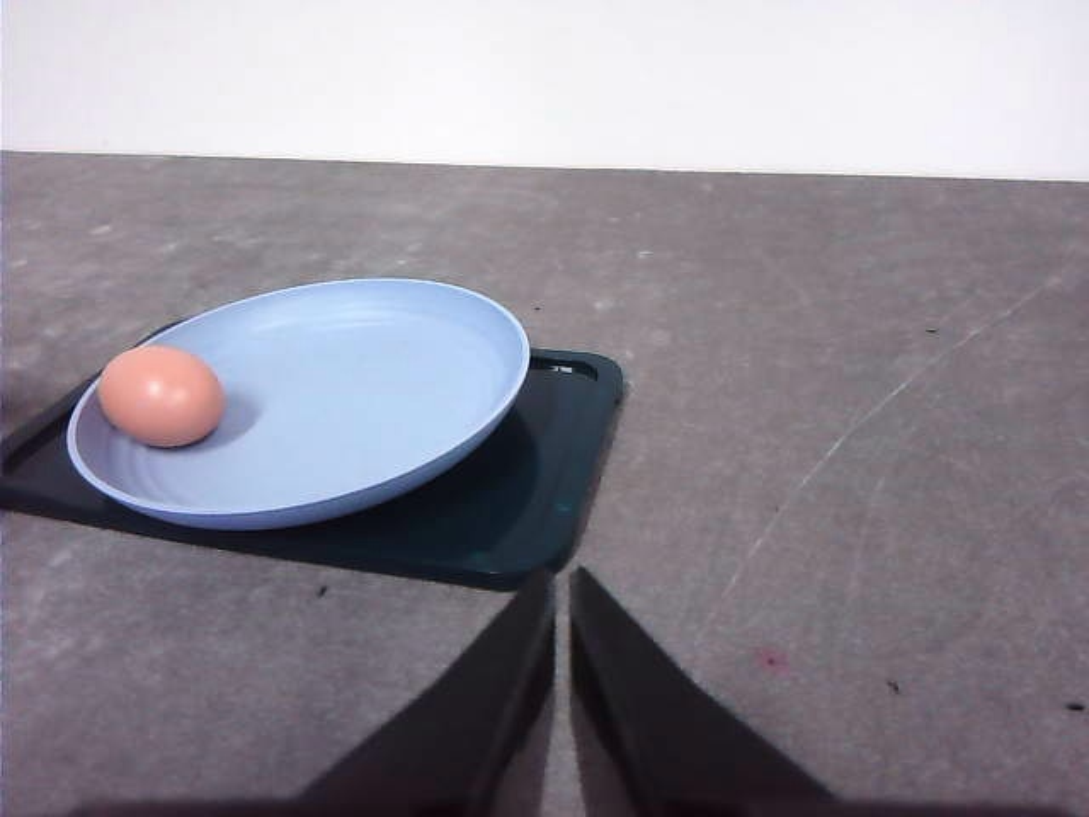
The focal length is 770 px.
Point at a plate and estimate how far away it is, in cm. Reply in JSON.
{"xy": [364, 383], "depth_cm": 38.1}
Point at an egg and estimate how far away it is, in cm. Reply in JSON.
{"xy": [160, 392], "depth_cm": 32.5}
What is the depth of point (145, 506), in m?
0.273
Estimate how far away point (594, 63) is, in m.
0.666
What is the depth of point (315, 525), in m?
0.301
